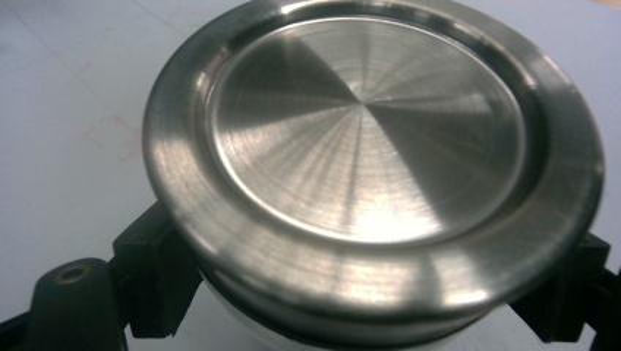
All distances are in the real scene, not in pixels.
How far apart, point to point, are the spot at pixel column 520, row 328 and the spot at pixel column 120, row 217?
0.210 m

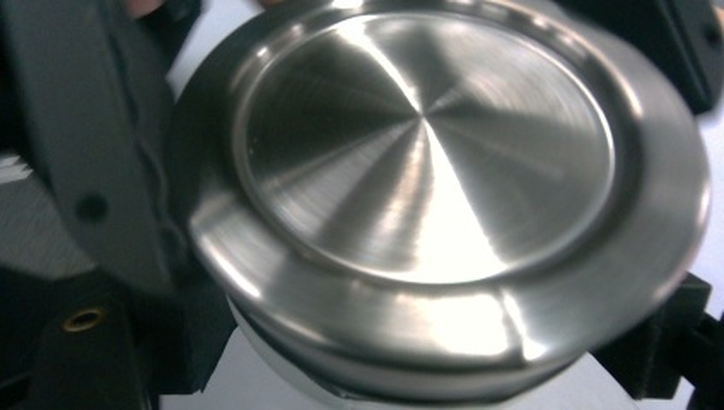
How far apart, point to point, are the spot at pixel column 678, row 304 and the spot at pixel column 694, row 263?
0.177 m

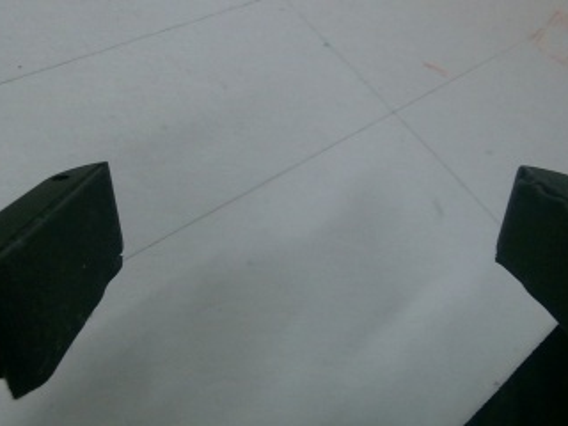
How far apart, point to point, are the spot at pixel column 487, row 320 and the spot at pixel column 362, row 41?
0.144 m

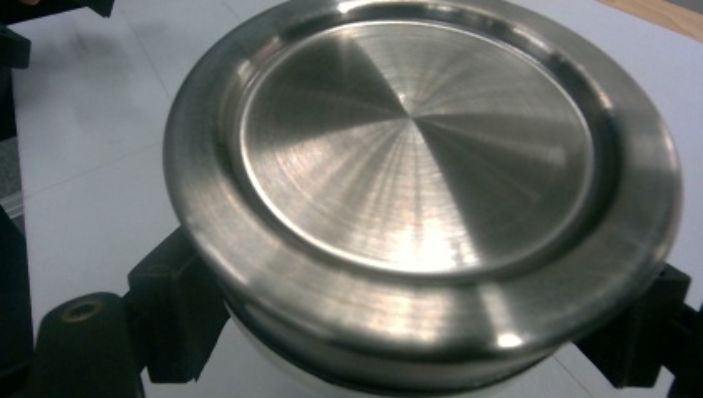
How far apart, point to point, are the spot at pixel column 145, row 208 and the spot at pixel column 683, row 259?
0.300 m

